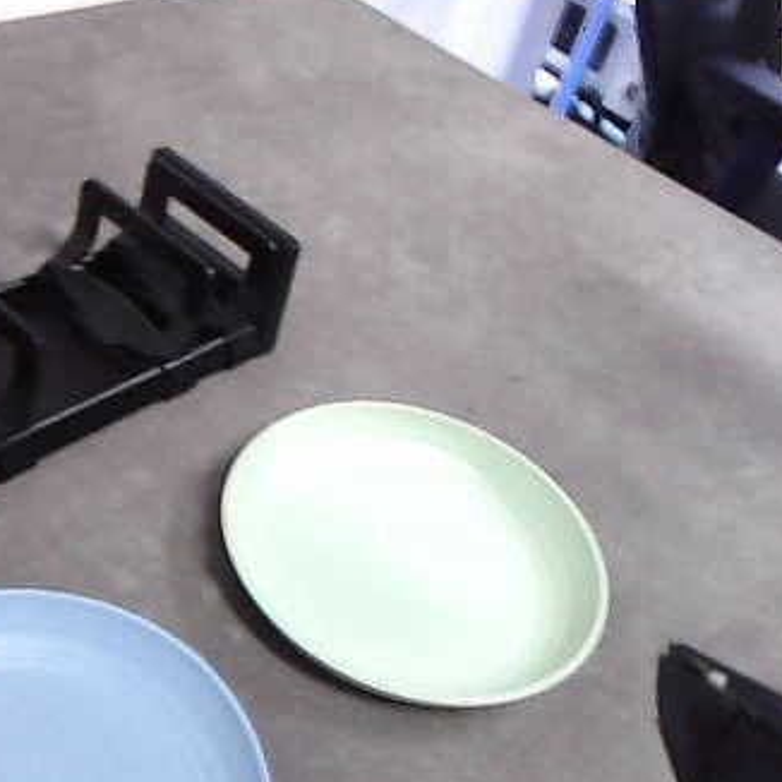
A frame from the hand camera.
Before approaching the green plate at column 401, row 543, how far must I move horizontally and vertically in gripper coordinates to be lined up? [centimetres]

Go 5.7 centimetres right and 16.8 centimetres down.

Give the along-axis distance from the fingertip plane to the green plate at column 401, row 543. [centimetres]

The green plate at column 401, row 543: 41.2 centimetres.

